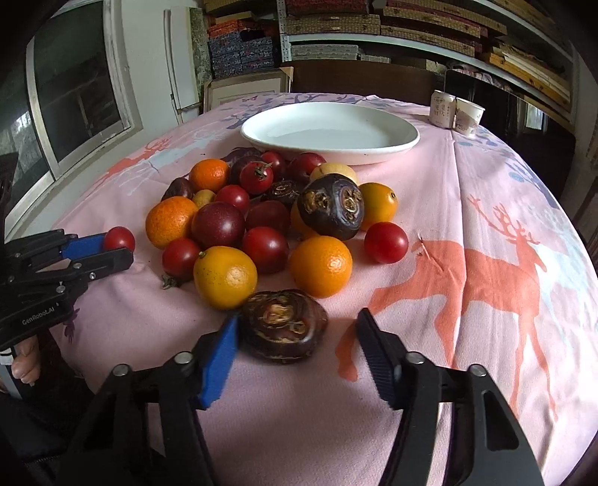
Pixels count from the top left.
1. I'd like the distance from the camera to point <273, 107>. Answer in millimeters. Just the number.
512
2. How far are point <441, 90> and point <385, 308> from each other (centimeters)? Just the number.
130.3
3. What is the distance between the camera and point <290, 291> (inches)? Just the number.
4.7
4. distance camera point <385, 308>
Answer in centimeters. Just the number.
12.6
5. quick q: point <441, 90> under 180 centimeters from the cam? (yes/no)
Yes
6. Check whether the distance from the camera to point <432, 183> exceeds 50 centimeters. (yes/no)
No
